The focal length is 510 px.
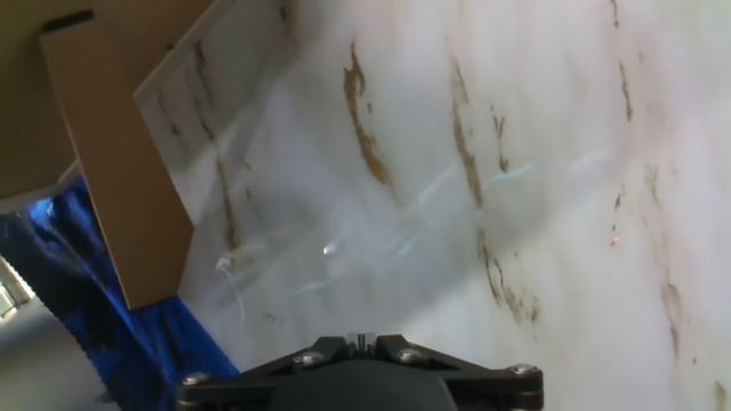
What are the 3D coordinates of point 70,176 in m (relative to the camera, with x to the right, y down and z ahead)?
(-0.276, -0.023, 0.480)

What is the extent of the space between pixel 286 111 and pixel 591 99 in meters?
0.23

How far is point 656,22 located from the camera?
323mm

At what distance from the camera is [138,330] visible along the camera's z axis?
17.34 inches

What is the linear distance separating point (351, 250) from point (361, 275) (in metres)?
0.02

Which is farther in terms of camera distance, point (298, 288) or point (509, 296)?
point (298, 288)

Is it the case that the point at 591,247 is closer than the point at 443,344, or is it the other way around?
the point at 591,247

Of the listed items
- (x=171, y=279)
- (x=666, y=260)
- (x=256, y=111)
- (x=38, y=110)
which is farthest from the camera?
(x=171, y=279)

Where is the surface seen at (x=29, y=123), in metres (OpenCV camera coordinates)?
(-0.237, -0.054, 0.361)

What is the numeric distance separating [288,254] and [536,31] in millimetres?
253

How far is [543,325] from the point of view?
363 mm

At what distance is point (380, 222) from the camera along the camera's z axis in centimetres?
39.8

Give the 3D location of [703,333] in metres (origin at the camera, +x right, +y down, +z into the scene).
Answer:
(0.212, 0.085, 0.329)

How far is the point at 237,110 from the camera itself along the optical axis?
1.420ft

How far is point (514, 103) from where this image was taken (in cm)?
35.6

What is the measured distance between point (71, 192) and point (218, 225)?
16.1 centimetres

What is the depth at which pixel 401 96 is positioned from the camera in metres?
0.38

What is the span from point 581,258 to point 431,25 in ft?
0.63

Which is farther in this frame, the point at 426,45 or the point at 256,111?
the point at 256,111

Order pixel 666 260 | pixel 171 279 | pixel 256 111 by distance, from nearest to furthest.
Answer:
pixel 666 260, pixel 256 111, pixel 171 279

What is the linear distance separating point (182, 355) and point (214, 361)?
0.03 metres

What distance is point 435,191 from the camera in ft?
1.25

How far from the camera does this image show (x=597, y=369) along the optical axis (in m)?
0.35
